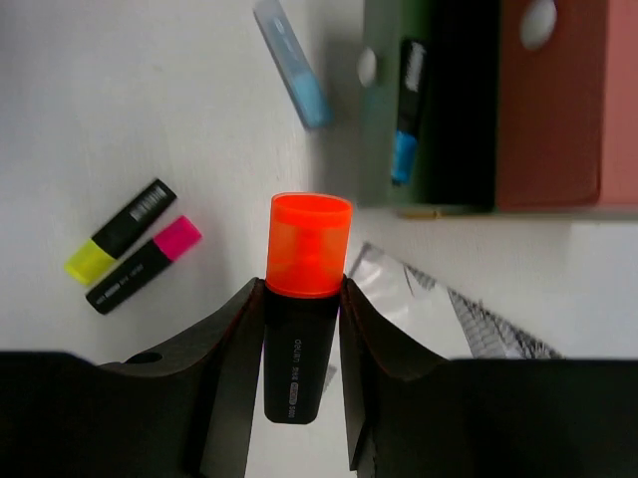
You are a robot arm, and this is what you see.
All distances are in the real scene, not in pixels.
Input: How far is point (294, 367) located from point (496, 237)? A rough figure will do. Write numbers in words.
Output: thirty-two centimetres
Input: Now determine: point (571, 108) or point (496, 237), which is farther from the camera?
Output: point (496, 237)
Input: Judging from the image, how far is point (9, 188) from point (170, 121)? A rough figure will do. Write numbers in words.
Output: fourteen centimetres
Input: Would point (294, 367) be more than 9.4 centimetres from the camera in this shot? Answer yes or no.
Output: yes
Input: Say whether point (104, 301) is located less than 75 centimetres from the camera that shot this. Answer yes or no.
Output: yes
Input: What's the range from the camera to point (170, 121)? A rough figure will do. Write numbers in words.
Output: thirty-four centimetres
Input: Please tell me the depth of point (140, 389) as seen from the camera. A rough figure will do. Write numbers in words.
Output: four centimetres
